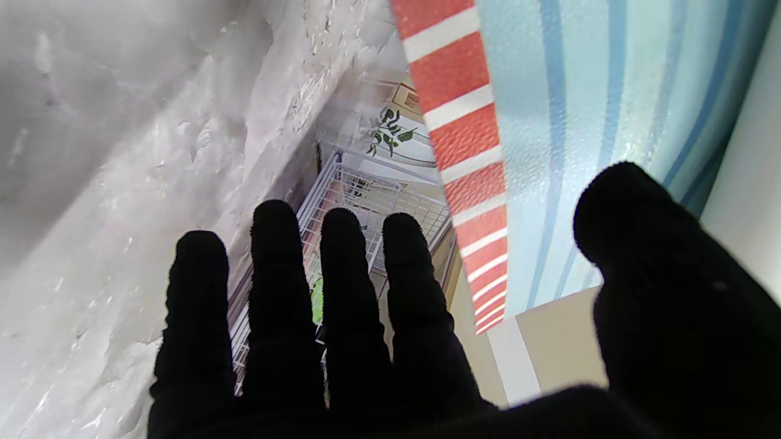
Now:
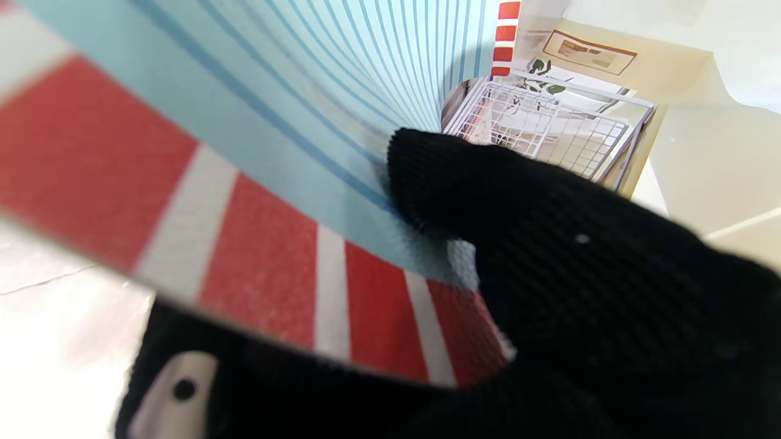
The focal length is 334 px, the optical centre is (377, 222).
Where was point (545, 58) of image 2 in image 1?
[395, 108]
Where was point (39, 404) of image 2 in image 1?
out of view
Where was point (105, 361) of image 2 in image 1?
out of view
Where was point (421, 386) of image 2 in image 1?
out of view
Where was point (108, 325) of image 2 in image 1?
out of view
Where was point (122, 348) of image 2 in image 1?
out of view
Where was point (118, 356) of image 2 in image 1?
out of view
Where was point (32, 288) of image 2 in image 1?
out of view
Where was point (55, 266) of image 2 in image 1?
out of view
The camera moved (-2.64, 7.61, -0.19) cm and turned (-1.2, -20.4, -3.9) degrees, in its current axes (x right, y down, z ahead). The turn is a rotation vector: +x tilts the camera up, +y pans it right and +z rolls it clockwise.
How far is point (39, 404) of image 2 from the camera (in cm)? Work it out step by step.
In image 1: out of view, so can't triangulate
Depth: about 13.1 cm
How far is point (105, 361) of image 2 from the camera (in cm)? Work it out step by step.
In image 1: out of view, so can't triangulate
Depth: about 14.9 cm
